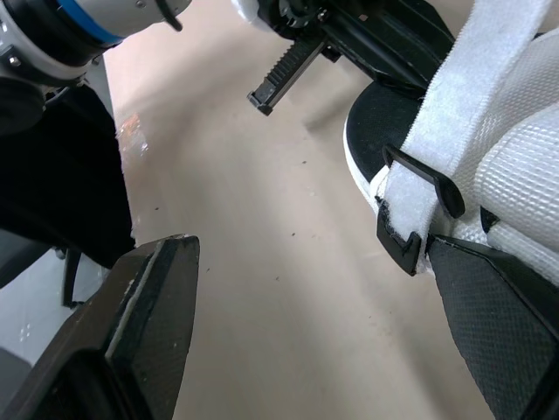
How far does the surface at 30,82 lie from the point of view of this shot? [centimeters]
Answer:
21.4
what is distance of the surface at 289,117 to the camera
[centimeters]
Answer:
20.4
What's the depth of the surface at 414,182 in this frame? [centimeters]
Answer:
9.5
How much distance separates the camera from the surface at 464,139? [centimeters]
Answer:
8.6
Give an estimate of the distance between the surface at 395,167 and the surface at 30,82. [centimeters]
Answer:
23.6
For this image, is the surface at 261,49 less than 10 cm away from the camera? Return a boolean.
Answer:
false
